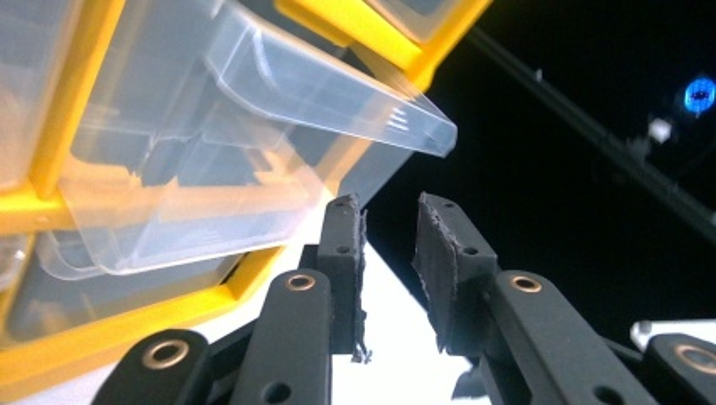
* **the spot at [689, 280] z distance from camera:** 1.32 m
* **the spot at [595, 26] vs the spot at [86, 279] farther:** the spot at [595, 26]
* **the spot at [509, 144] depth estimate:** 1.49 m
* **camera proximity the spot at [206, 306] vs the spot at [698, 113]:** the spot at [206, 306]
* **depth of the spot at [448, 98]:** 1.55 m
